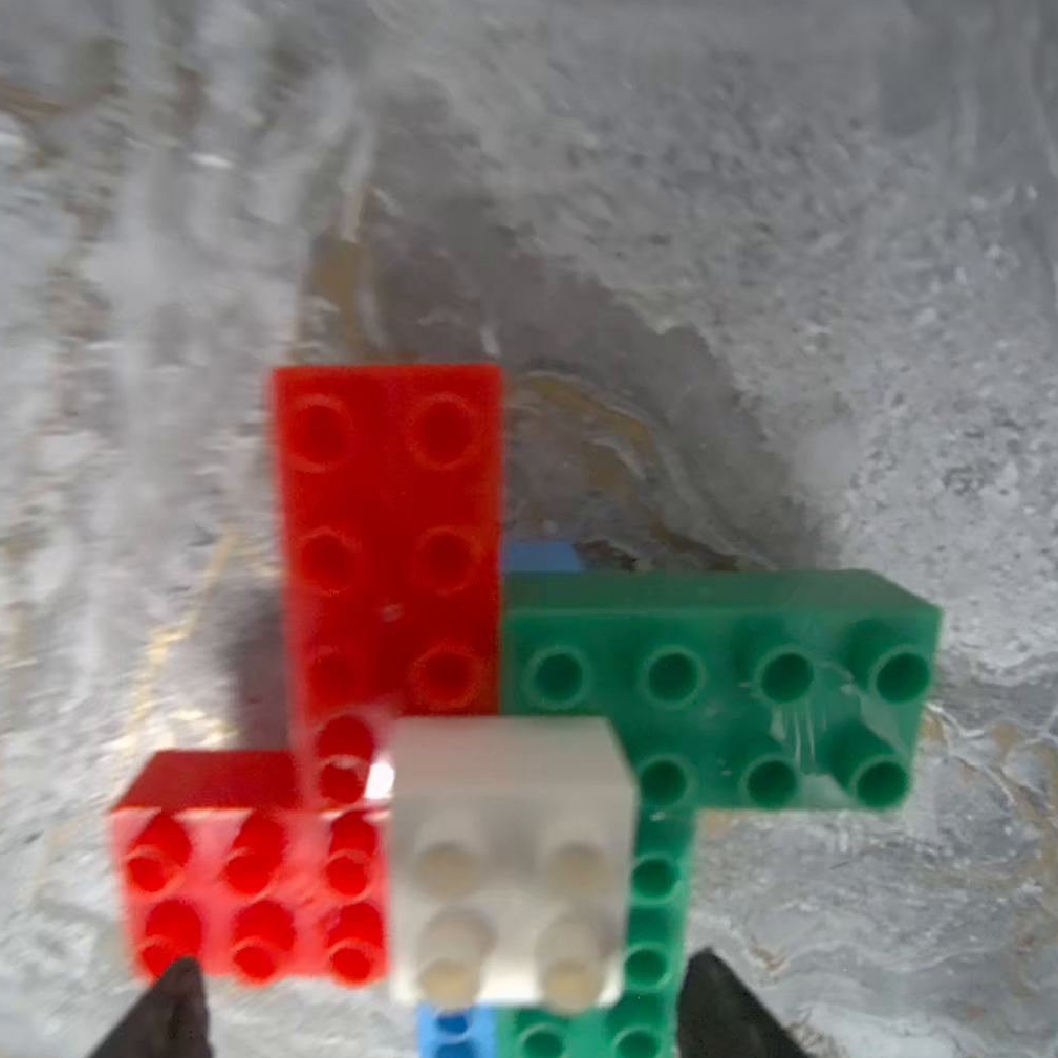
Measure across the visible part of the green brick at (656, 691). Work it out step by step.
Actual size: about 6.3 cm
Edges: (501, 692), (929, 690)
Apparent size = sqrt((929 - 501)^2 + (692 - 690)^2) = 428 px
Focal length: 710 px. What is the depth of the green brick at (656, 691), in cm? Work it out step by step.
Depth = focal length * actual size / apparent size = 710 * 6.3 / 428 = 10.5 cm
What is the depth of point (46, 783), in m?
0.155
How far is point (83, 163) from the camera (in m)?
0.122
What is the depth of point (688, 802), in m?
0.107
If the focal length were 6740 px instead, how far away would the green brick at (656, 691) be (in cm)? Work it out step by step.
Depth = focal length * actual size / apparent size = 6740 * 6.3 / 428 = 99.2 cm
